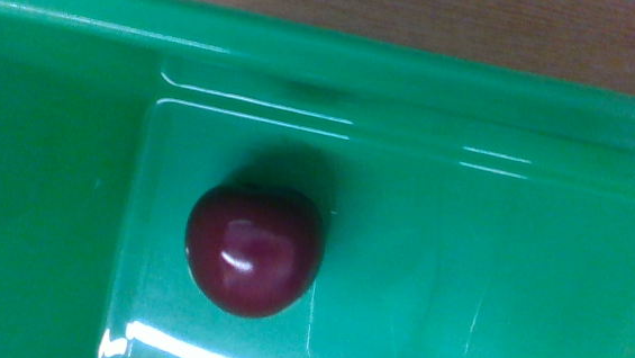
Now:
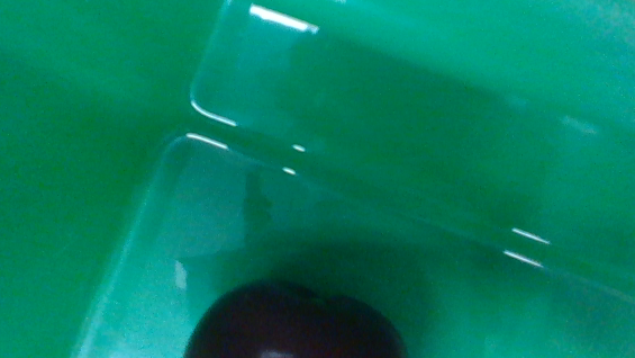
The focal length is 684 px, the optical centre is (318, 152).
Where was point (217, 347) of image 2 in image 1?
[204, 224]
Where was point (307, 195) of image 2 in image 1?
[251, 128]
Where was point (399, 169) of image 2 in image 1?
[308, 103]
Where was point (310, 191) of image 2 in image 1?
[253, 126]
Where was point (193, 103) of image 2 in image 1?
[168, 79]
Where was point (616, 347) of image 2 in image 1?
[458, 194]
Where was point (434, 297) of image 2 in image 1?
[341, 181]
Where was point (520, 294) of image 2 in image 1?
[395, 170]
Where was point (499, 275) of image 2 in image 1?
[380, 160]
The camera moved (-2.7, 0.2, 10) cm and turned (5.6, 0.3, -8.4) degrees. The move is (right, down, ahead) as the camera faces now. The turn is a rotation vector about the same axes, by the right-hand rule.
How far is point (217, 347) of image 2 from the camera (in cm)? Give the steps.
Match in image 1: (204, 224)
Lens distortion: small
With the camera's turn undone = (204, 224) rotated by (-5.6, -0.3, 8.4) degrees = (184, 274)
Disparity in y = 274 - 347 = -73 px
Pixels from centre = 274 - 152 = 122 px
Depth = (focal length * move down - pixels from centre * move ahead) / disparity = (684 * 0.2 - 122 * 10) / (-73) = (136.8 - 1220) / (-73) = -1083.2 / (-73) = 14.8 cm
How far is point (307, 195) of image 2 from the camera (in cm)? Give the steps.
Match in image 1: (251, 128)
Lens distortion: small
With the camera's turn undone = (251, 128) rotated by (-5.6, -0.3, 8.4) degrees = (247, 185)
Disparity in x = 247 - 307 = -60 px
Pixels from centre = 247 - 318 = -71 px
Depth = (focal length * move right - pixels from centre * move ahead) / disparity = (684 * (-2.7) - (-71) * 10) / (-60) = (-1846.8 - (-710)) / (-60) = -1136.8 / (-60) = 18.9 cm
